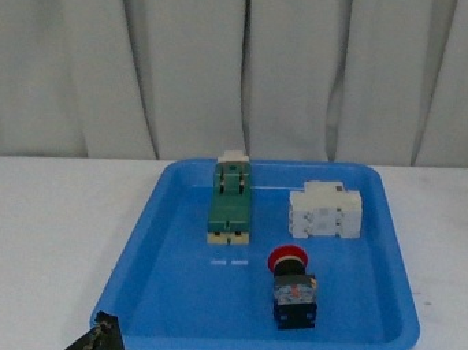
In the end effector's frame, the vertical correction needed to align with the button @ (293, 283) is 22 cm down.
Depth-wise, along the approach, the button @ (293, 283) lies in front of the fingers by 30 cm.
